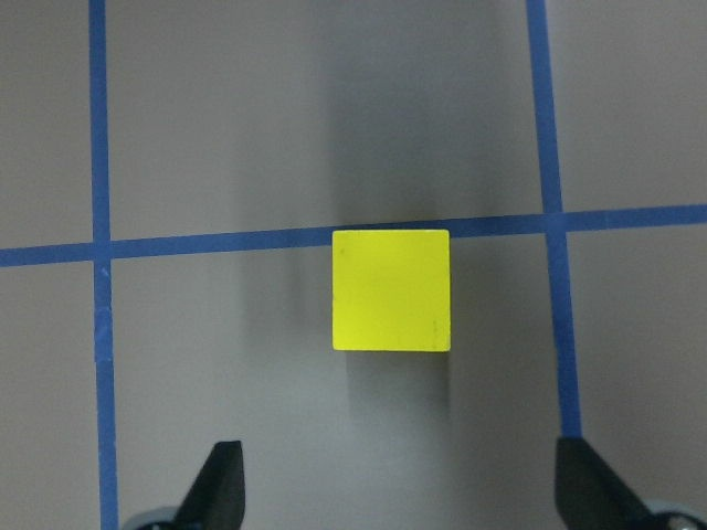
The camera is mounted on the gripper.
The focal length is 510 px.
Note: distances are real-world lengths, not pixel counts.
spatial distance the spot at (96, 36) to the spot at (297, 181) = 143 mm
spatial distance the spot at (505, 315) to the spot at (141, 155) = 213 mm
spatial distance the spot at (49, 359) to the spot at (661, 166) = 338 mm
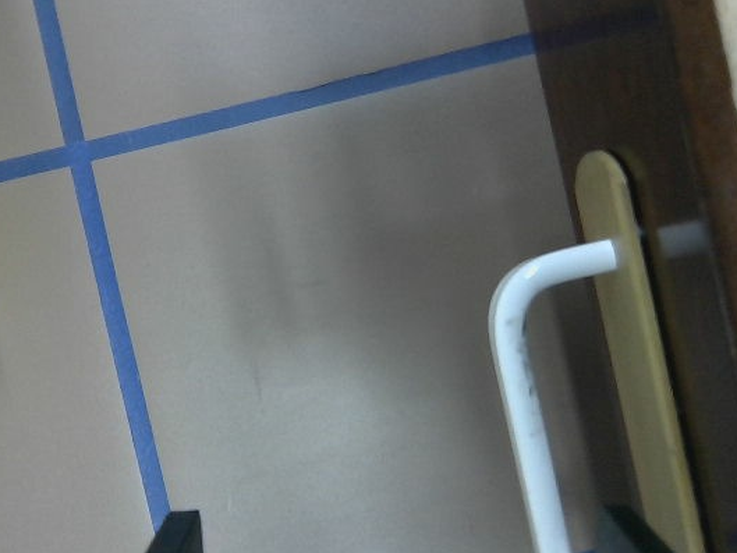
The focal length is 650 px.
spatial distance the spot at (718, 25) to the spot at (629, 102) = 39 mm
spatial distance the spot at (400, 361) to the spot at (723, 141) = 187 mm
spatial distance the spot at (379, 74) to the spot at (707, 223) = 195 mm
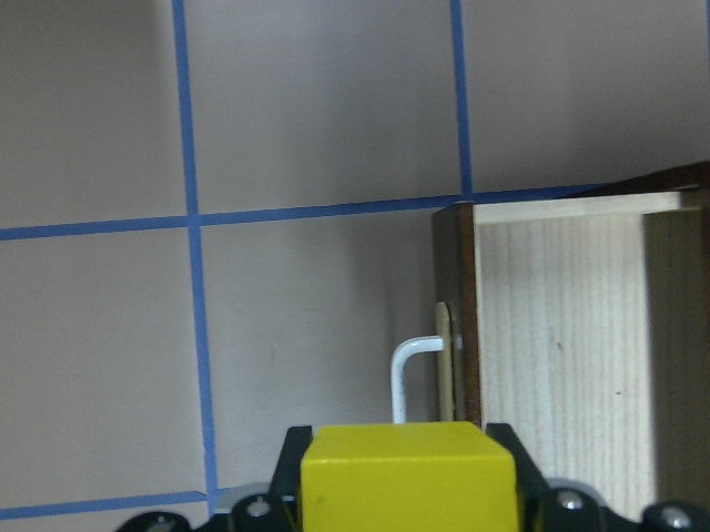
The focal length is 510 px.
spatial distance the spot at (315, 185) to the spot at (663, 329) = 291 mm
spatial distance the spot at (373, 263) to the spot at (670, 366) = 238 mm
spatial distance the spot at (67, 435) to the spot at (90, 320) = 100 mm
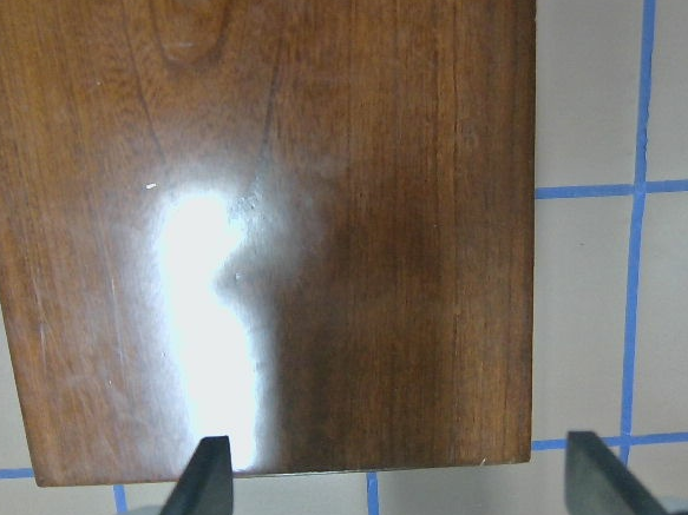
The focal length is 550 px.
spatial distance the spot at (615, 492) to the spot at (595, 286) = 406 mm
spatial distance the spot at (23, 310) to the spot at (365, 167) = 179 mm
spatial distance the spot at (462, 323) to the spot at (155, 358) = 153 mm
